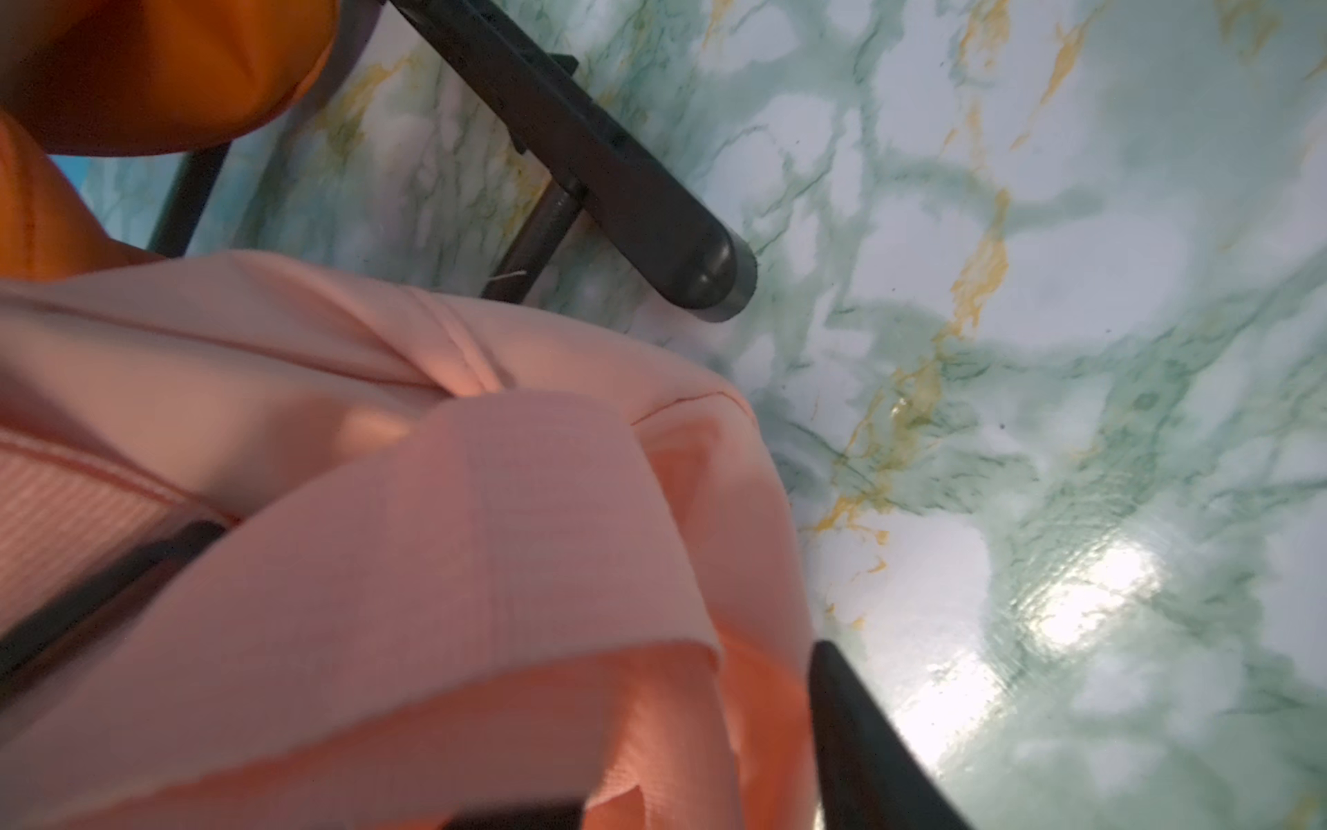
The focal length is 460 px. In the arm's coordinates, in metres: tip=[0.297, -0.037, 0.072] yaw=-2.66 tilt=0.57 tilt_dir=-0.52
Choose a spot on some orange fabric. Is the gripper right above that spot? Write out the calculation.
Orange fabric: pixel (163, 76)
Going straight down, the gripper lands at: (754, 571)
Error right in the image ≈ -0.195 m
Error up in the image ≈ 0.157 m
Image right, in the arm's axes = (cos(yaw), sin(yaw)) = (cos(-2.66), sin(-2.66)) = (-0.886, -0.463)
Image up, in the arm's axes = (-sin(yaw), cos(yaw)) = (0.463, -0.886)
Move = error right × image right + error up × image up = -0.195 × (-0.886, -0.463) + 0.157 × (0.463, -0.886) = (0.245, -0.049) m
Goal = tip + move = (0.297, -0.037) + (0.245, -0.049) = (0.542, -0.086) m
Length of the move = √(0.245² + (-0.049)²) = 0.250 m
Lined up (within 0.02 m)? 0.250 ≥ 0.02, so no
